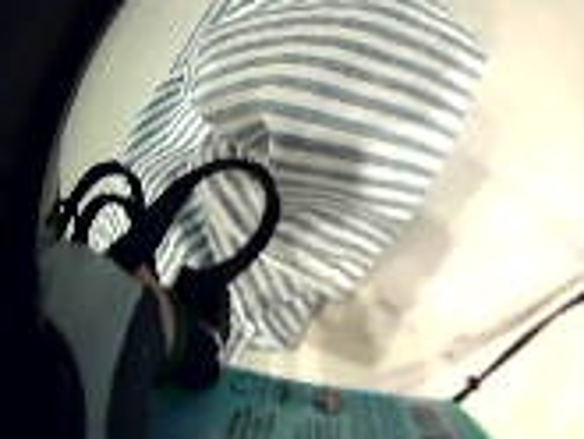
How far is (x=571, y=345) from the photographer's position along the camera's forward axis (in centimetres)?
12.7

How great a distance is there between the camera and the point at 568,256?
12.6 cm

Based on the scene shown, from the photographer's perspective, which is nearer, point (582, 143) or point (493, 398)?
point (582, 143)

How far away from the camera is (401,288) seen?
0.183 m

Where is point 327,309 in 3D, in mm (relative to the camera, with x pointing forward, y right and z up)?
(207, 24, -68)

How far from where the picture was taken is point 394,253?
0.600ft

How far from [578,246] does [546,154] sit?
0.273ft

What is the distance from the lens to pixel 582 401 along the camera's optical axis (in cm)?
11.9

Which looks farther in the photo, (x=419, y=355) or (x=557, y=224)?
(x=419, y=355)

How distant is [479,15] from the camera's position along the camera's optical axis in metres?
0.146

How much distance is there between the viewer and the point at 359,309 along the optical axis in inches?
7.84

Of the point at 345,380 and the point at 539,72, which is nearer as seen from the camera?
the point at 539,72

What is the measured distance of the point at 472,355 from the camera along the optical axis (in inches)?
6.51

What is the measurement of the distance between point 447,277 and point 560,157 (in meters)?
0.132

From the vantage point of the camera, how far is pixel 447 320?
0.171 metres

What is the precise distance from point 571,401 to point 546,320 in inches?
5.16

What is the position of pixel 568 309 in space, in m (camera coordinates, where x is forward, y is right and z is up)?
(0.124, 0.207, -0.072)

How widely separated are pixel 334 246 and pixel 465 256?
9.5 centimetres

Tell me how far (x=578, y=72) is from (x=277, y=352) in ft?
1.140

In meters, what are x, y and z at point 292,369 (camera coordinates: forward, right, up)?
(0.230, -0.011, -0.127)

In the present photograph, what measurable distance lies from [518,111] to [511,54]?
0.159 feet
